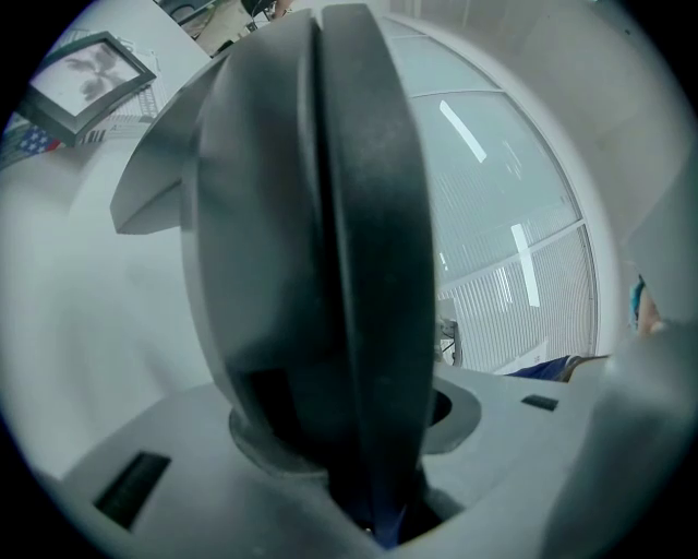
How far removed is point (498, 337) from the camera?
2.092 ft

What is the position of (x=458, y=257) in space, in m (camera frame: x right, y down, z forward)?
(0.488, -0.094, 0.667)

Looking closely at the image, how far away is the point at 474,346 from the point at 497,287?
1.004ft

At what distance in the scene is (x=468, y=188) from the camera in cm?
66.7

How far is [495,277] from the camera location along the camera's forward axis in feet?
2.09

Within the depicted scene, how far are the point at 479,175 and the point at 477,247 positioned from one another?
407 millimetres

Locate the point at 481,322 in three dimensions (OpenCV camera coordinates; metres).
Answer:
(0.620, 0.214, 0.649)

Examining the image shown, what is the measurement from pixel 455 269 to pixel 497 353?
1.691 feet

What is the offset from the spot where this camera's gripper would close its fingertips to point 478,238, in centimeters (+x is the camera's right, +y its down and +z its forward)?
(59.1, -23.8, 54.2)

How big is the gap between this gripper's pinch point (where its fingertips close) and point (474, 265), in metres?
0.79

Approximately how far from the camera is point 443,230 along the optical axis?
2.242ft

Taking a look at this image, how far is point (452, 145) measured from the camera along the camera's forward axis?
0.67 meters

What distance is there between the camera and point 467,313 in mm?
660

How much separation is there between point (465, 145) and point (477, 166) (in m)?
0.14

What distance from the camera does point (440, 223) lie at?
2.263 feet

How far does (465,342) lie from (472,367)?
0.505ft

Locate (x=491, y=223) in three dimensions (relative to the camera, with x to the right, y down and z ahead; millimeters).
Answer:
(689, -268, 643)

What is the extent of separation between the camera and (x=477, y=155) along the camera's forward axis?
64.7cm

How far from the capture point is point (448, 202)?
2.245 feet

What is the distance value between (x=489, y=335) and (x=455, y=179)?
0.80 m
